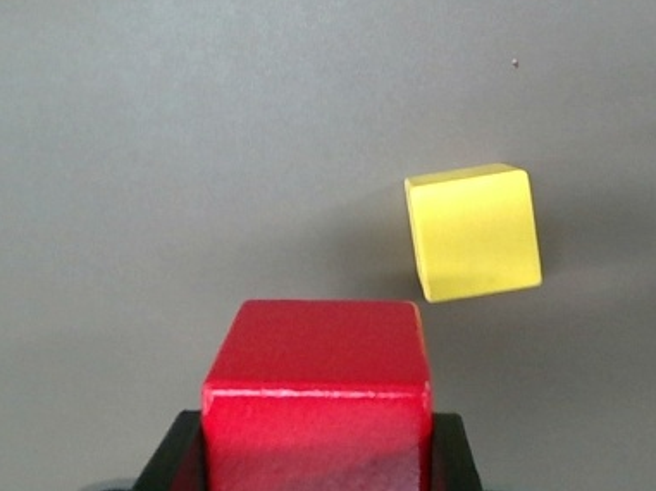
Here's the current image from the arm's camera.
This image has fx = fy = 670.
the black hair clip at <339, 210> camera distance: Not in the image.
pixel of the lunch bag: Not visible.
